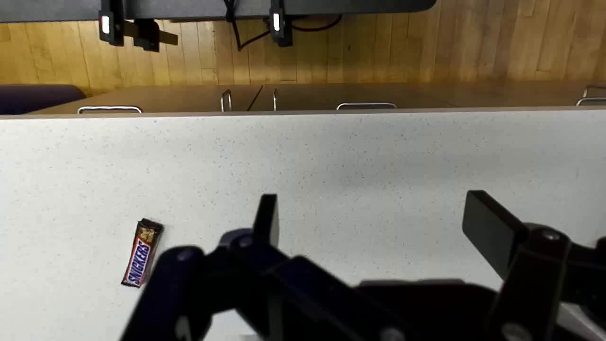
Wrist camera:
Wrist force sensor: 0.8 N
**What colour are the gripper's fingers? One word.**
Black

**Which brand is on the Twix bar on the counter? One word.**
Snickers

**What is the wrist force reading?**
It reads 0.8 N.

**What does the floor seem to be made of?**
The floor seems to be made of wood.

**Is the speckled white worktop located at column 331, row 157 more than 9 inches from where the picture was taken? Answer in JSON.**
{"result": true}

**depth from camera for the point at column 315, row 243
Answer in inches. Answer in JSON.**
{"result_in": 21}

